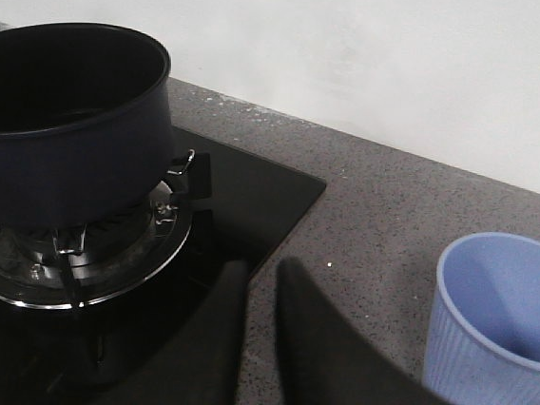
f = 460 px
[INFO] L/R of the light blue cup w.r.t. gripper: right
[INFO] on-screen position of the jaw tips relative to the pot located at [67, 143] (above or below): below
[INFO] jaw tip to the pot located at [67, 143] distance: 19.4 cm
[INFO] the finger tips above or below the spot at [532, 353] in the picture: above
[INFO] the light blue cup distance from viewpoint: 21.0 cm
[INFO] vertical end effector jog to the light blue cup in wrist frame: down: 8.6 cm
